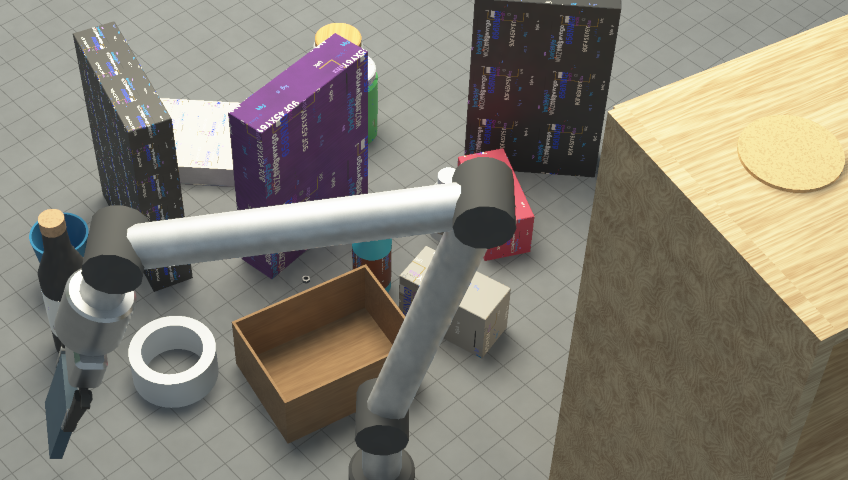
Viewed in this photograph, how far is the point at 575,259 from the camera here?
205.5 centimetres

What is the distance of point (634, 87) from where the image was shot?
228.8 centimetres

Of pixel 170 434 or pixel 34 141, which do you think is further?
pixel 34 141

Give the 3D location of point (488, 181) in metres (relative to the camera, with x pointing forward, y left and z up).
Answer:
(1.425, -0.060, 0.055)

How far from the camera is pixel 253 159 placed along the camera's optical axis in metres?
1.86

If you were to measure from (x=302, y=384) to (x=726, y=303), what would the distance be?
2.435 ft

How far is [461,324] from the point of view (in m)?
1.91

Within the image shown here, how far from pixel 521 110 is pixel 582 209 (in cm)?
16.6

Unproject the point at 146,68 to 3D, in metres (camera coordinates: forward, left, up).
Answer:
(2.286, 0.416, 0.257)

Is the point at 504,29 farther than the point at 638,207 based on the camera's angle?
Yes

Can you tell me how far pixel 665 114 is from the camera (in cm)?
135.4

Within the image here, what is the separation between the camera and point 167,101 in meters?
2.19

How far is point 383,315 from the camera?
1933 millimetres

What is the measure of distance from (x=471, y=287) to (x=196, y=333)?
13.67 inches

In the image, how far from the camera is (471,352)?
76.43 inches

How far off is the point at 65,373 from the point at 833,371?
81.5 centimetres

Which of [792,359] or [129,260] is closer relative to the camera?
[792,359]
